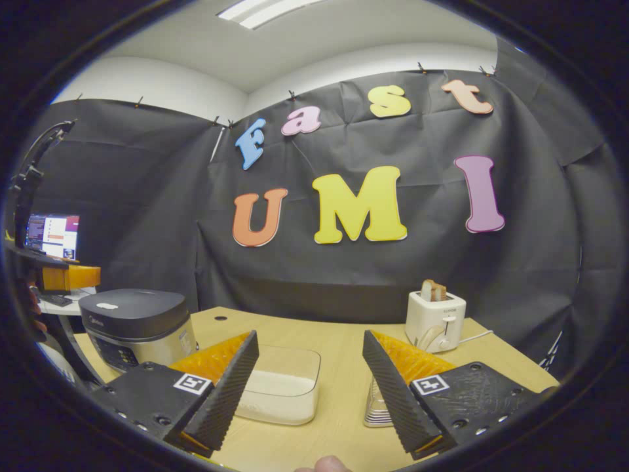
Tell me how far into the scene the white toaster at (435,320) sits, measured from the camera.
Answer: About 16.2 inches.
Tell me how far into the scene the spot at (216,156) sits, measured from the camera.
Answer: About 52.8 inches.
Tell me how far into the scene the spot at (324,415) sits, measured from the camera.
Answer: About 9.0 inches.
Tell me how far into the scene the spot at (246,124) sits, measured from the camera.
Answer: About 51.9 inches.
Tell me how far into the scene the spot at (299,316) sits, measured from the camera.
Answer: About 33.1 inches.
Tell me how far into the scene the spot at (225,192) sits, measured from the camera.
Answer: About 47.6 inches.
